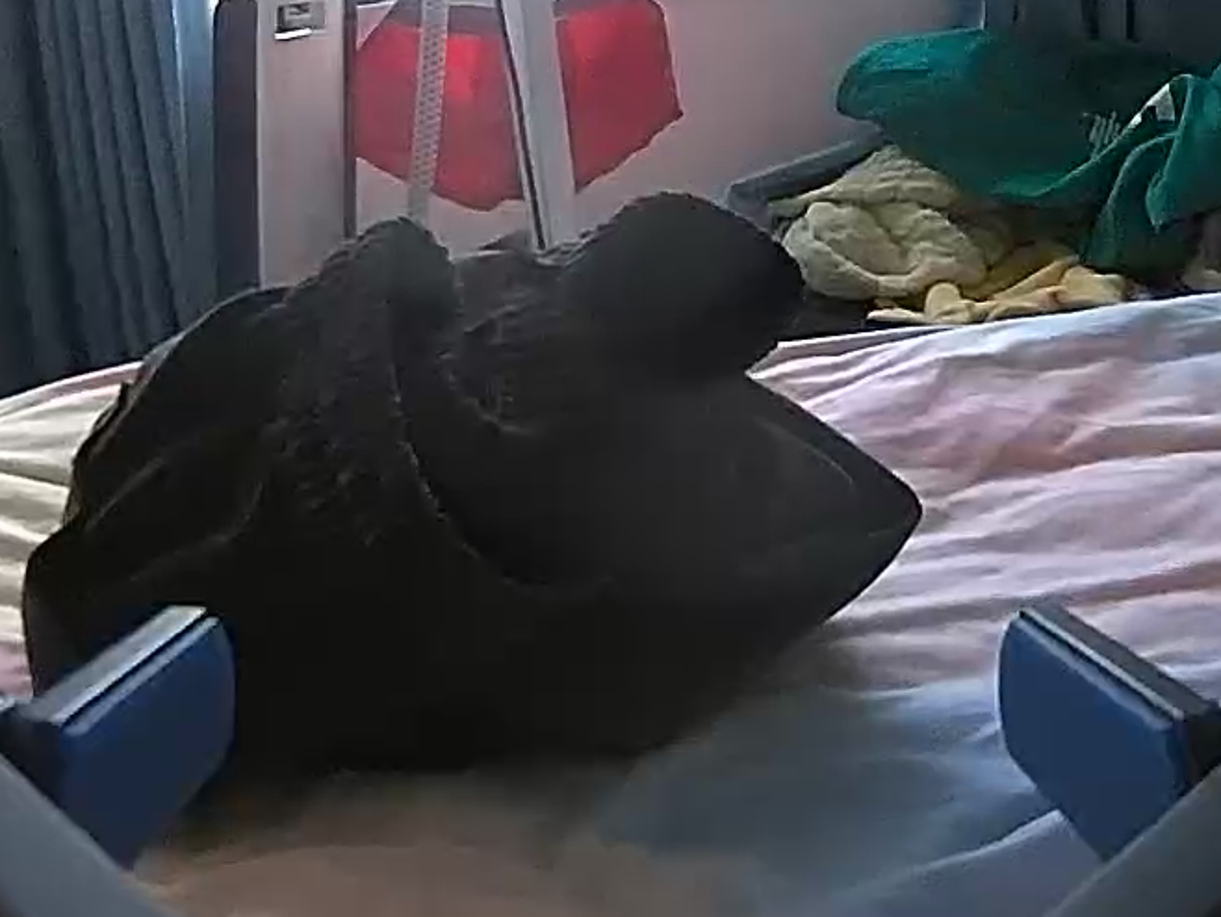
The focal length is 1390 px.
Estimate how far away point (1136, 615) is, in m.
0.489
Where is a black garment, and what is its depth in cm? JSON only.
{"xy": [485, 509], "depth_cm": 41.2}
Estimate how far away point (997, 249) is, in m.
1.563
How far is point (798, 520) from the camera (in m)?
0.456
